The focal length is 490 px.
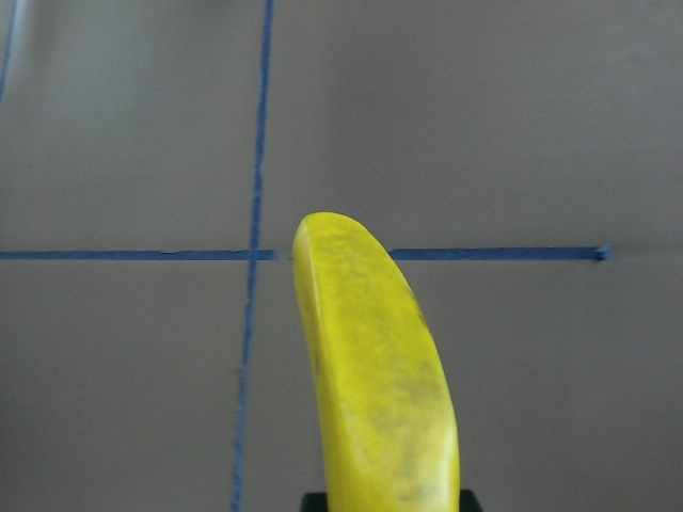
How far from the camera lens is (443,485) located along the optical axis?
110mm

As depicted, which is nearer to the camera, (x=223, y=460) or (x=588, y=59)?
(x=588, y=59)

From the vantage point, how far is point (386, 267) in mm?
159

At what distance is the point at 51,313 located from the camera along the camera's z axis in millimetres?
552

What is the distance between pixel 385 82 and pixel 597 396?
1.042 feet

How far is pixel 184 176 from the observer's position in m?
0.521

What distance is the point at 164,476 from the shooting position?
46.8 centimetres

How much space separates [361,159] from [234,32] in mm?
215

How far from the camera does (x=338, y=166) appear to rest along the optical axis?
462 millimetres

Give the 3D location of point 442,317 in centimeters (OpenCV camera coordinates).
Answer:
(8.2, 5.2, 40.6)

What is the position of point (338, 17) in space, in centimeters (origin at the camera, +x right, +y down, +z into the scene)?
(-0.4, -23.5, 49.0)

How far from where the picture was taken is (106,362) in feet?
1.687

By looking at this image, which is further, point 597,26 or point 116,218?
point 116,218

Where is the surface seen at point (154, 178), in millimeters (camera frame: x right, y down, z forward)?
(-204, -82, 534)

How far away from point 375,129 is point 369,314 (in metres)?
0.341

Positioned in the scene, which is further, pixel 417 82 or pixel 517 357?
pixel 417 82

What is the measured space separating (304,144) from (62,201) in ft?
1.013

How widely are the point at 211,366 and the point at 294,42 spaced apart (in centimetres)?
33.3

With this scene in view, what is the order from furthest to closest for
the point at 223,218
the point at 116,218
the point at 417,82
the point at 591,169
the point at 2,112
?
the point at 2,112 > the point at 116,218 > the point at 223,218 > the point at 417,82 > the point at 591,169

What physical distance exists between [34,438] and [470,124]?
55.0 centimetres

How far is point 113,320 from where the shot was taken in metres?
0.520

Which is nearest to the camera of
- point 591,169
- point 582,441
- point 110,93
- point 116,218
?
point 582,441

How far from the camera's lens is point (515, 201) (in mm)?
402
